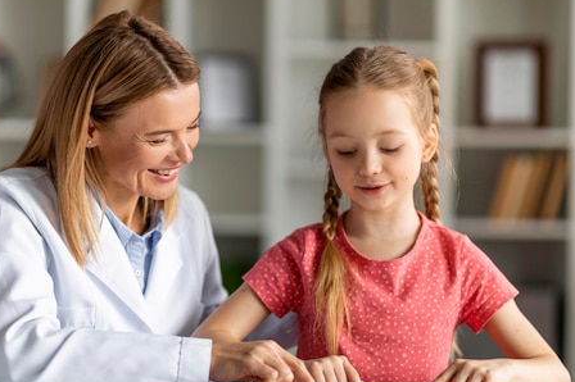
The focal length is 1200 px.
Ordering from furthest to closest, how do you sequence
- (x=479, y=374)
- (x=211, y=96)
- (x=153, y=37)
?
(x=211, y=96) > (x=153, y=37) > (x=479, y=374)

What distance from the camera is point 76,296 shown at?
178cm

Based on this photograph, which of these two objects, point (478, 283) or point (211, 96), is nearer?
point (478, 283)

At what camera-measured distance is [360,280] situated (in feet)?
5.78

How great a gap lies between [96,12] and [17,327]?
9.81 feet

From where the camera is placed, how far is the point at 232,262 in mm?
4520

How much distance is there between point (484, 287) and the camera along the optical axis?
1.77m

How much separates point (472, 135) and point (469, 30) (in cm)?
45

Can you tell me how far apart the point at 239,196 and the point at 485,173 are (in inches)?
37.5

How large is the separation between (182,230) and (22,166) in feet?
1.03

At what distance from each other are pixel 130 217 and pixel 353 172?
1.48 feet

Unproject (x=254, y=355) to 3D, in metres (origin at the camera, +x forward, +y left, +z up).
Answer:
(1.57, 0.04, -0.21)

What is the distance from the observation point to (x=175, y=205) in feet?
6.69

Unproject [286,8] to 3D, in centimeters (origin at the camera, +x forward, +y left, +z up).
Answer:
(441, 0, 67)

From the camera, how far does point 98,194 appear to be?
6.19 feet

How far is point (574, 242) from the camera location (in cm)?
434

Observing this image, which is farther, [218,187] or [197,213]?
[218,187]

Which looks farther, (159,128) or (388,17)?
(388,17)

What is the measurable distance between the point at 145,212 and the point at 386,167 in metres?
0.50

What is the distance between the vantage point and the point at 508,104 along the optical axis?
4.45m

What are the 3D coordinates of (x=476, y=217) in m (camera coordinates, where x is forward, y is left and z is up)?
(4.61, -0.72, -0.10)

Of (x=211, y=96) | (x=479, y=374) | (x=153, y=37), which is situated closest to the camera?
(x=479, y=374)

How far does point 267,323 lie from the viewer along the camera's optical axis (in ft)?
6.33
